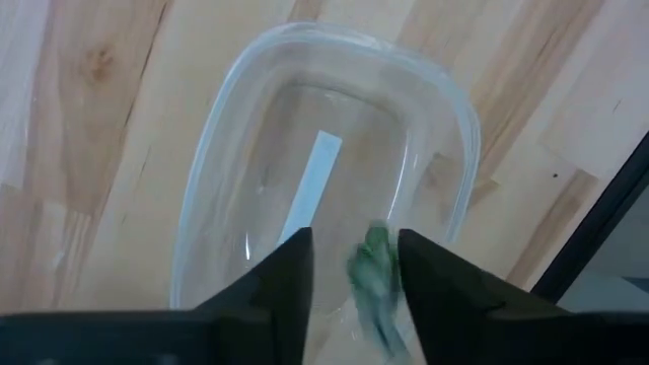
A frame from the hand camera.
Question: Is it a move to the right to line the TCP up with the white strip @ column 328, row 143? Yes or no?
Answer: No

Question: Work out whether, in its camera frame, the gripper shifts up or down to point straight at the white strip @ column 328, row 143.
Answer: Up

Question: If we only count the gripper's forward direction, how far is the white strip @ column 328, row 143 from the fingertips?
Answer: 6.8cm

